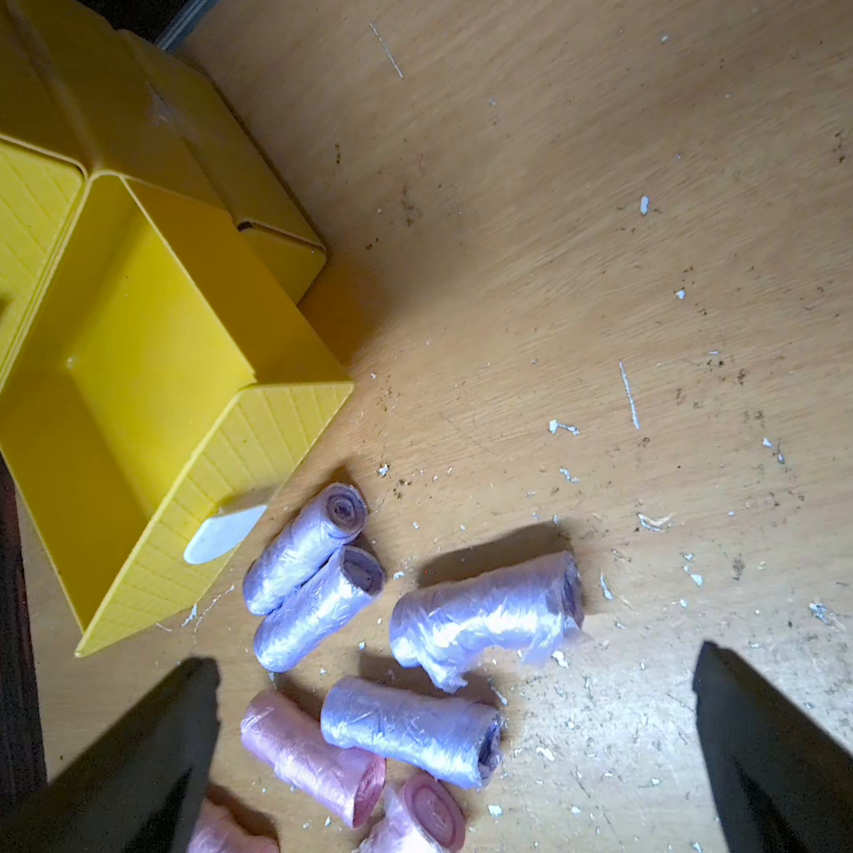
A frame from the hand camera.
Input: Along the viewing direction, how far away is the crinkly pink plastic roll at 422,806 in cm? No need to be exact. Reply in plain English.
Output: The picture puts the crinkly pink plastic roll at 422,806 at a depth of 29 centimeters.
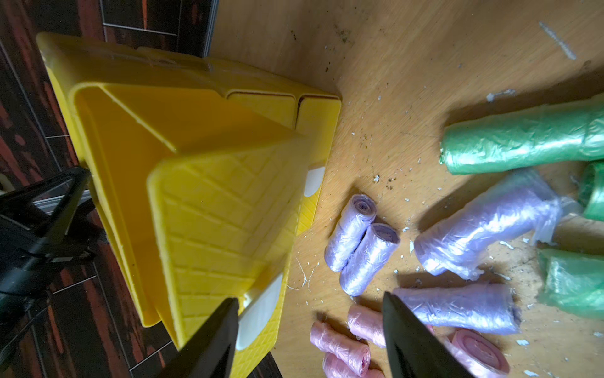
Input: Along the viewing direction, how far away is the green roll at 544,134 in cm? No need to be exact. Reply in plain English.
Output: The picture puts the green roll at 544,134 at a depth of 13 centimeters.
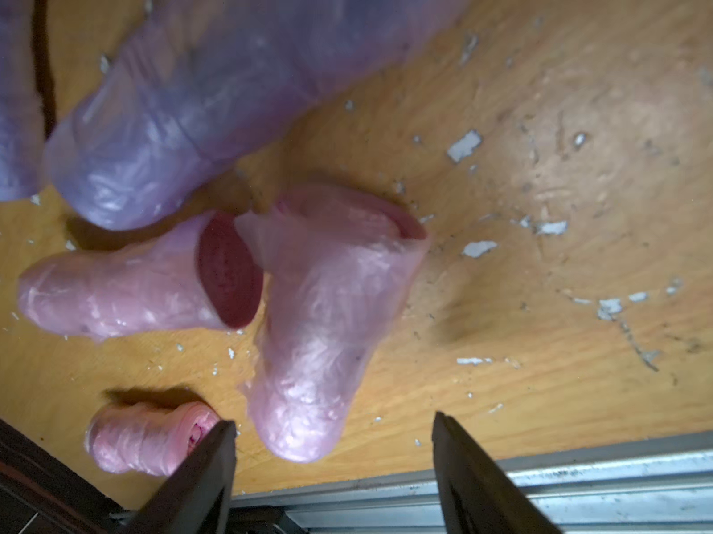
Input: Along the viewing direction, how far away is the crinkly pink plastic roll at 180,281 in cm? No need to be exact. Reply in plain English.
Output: The picture puts the crinkly pink plastic roll at 180,281 at a depth of 9 centimeters.
